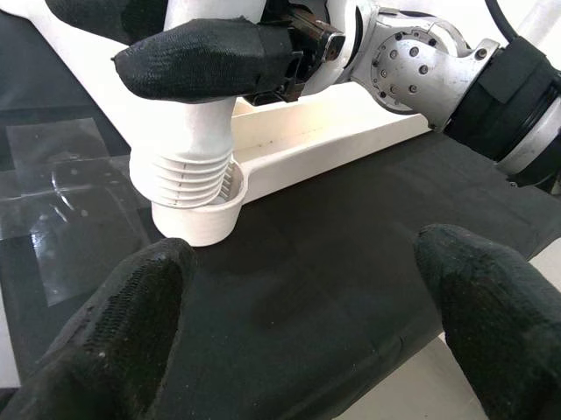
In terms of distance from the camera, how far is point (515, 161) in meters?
0.191

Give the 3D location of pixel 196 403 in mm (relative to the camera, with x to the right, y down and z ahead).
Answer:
(-50, 110, 204)

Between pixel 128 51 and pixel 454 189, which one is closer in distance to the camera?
pixel 128 51

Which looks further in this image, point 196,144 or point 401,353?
point 401,353

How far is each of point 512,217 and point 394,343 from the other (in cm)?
27.0

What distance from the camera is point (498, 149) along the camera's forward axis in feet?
0.639

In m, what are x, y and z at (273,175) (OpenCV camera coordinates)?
(-0.009, -0.031, 0.304)

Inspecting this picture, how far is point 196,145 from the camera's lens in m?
0.185

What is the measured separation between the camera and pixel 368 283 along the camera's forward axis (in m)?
0.296

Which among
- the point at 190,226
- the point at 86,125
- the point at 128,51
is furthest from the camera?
the point at 86,125

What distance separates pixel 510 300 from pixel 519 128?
15.4cm

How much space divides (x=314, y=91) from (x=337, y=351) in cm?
17.4

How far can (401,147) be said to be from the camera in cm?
46.8

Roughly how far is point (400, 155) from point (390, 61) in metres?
0.263

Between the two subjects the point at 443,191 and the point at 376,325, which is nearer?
the point at 376,325

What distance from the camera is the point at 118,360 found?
61 millimetres

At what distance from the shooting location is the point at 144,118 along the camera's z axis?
18.2cm

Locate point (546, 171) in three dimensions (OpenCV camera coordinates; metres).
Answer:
(0.138, -0.021, 0.186)

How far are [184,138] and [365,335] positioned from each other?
189 mm

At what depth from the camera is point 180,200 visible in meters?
0.217

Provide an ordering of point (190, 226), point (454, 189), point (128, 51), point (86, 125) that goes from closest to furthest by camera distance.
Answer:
1. point (128, 51)
2. point (190, 226)
3. point (86, 125)
4. point (454, 189)

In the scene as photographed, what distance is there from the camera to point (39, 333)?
0.690 ft
